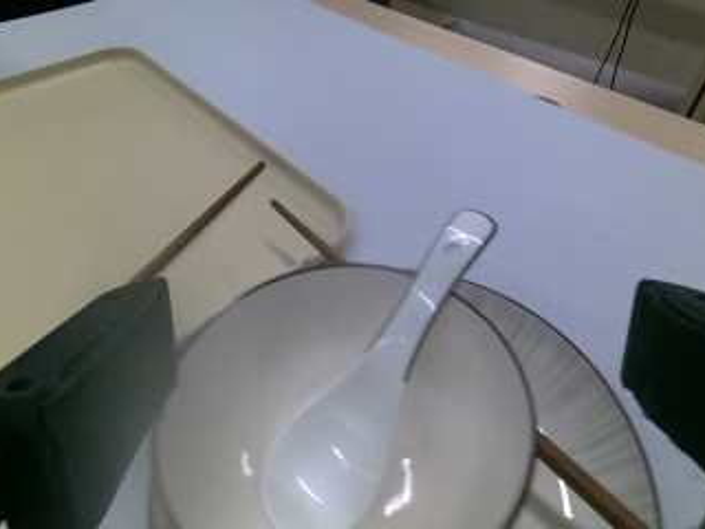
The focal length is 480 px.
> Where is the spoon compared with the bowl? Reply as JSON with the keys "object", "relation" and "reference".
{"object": "spoon", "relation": "in", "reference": "bowl"}
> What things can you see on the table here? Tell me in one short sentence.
I can see a bowl, a white spoon, a plate, brown chopsticks and a cream-coloured tray.
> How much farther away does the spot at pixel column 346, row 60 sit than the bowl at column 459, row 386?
The extra depth of the spot at pixel column 346, row 60 over the bowl at column 459, row 386 is 31.6cm.
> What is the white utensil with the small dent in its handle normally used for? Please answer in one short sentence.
It is normally used for scooping up and eating soup or other food.
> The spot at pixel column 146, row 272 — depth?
From the viewpoint of this photo, the spot at pixel column 146, row 272 is 27.8cm away.
